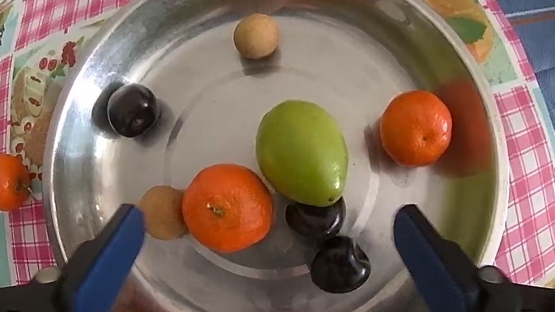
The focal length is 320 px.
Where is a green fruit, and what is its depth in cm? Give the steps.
Location: (301, 149)
Edges: (294, 200), (310, 102)
Size in the image = √((310 - 294)² + (200 - 102)²) = 99 px
Actual size ≈ 4.2 cm
Distance = focal length × actual size / size in the image = 320 × 4.2 / 99 = 13.6 cm
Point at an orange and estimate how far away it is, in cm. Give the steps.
Location: (228, 208)
Edges: (209, 166), (245, 247)
Size in the image = √((245 - 209)² + (247 - 166)²) = 89 px
Actual size ≈ 3.8 cm
Distance = focal length × actual size / size in the image = 320 × 3.8 / 89 = 13.7 cm
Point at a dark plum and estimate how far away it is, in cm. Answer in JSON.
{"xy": [339, 268], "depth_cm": 12.7}
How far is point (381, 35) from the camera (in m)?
0.170
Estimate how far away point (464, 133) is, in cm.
14.2
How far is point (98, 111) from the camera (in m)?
0.166
